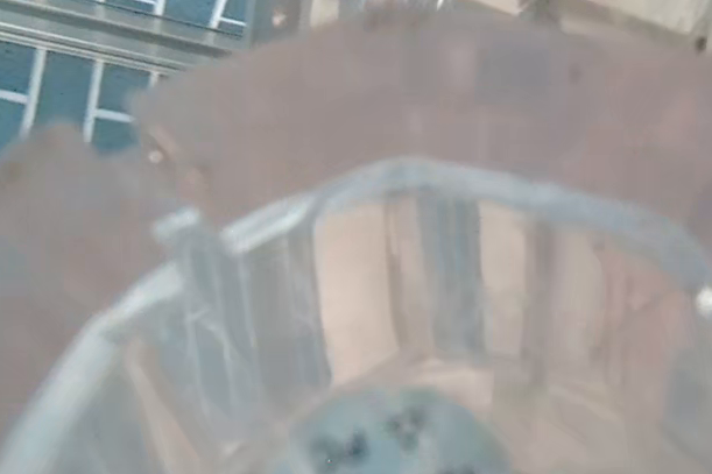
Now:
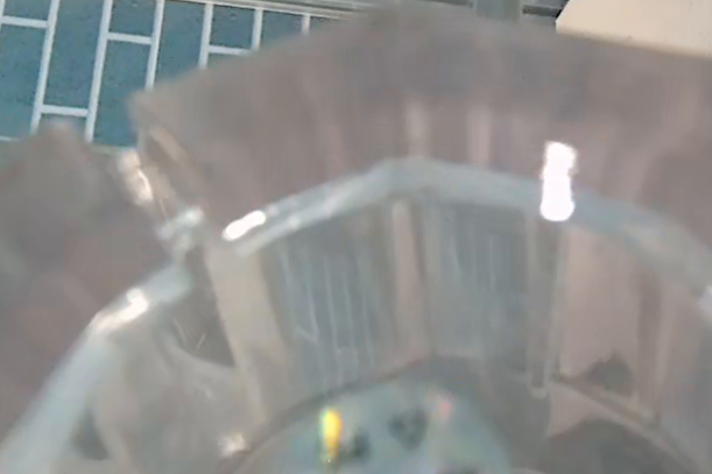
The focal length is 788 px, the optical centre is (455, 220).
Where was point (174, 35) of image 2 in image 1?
out of view
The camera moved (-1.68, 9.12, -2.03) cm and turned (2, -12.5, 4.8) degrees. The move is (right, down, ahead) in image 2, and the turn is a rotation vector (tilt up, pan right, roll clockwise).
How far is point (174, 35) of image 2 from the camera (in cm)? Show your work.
In image 1: out of view, so can't triangulate
Estimated depth ~ 66.5 cm
